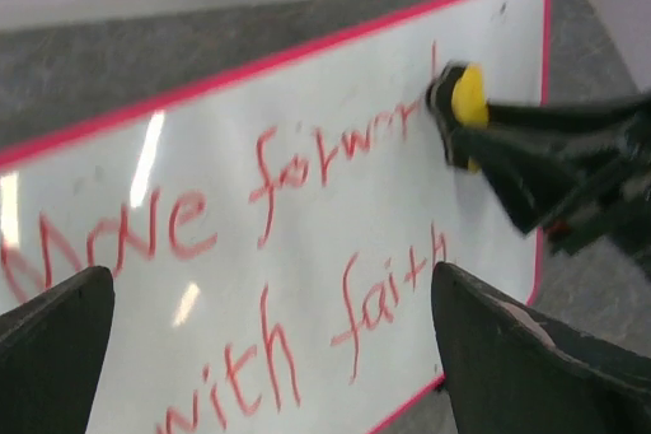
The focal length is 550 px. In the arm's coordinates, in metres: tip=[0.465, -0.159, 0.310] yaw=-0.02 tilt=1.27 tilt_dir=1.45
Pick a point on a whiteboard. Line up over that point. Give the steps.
Whiteboard: at (266, 203)
Going straight down, the gripper lands at: (180, 349)
Offset right in the image ~ 0.037 m
Offset up in the image ~ 0.073 m
Image right, in the arm's axes = (cos(yaw), sin(yaw)) = (cos(-0.02), sin(-0.02)) = (1.000, -0.020)
Image up, in the arm's axes = (-sin(yaw), cos(yaw)) = (0.020, 1.000)
Move = offset right * image right + offset up * image up = 0.037 * (1.000, -0.020) + 0.073 * (0.020, 1.000) = (0.038, 0.072) m
Target = tip + move = (0.465, -0.159) + (0.038, 0.072) = (0.503, -0.087) m
Length of the move = sqrt(0.038**2 + 0.072**2) = 0.081 m
Lined up before the move (within 0.02 m)? 0.081 >= 0.02, so no
